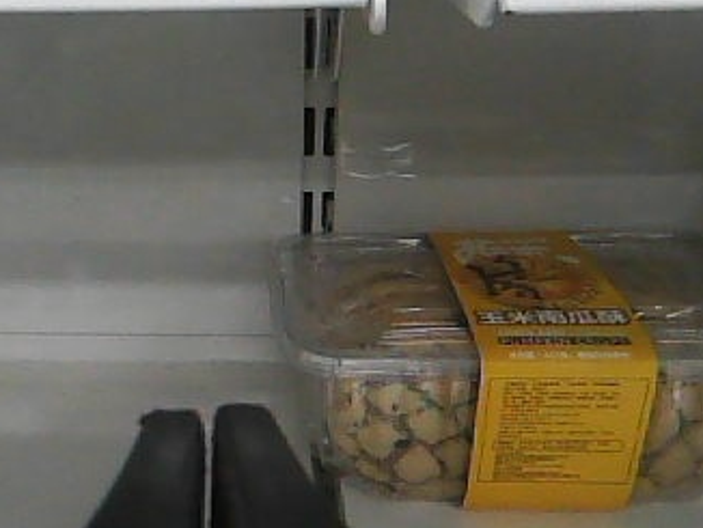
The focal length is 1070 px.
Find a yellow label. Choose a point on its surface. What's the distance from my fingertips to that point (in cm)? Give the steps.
Where the fingertips would meet: pixel (201, 483), depth ≈ 12.0 cm
Yellow label: pixel (568, 384), depth ≈ 45.2 cm
Forward = object depth − fingertip depth = 45.2 − 12.0 = 33.2 cm
Right of the fingertips ≈ 15.5 cm
Down from the fingertips ≈ 4.0 cm
Distance = √(forward² + right² + down²) = √(33.2² + 15.5² + 4.0²) = 36.9 cm
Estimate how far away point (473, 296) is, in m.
0.496
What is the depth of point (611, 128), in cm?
57.9
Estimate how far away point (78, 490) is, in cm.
52.7
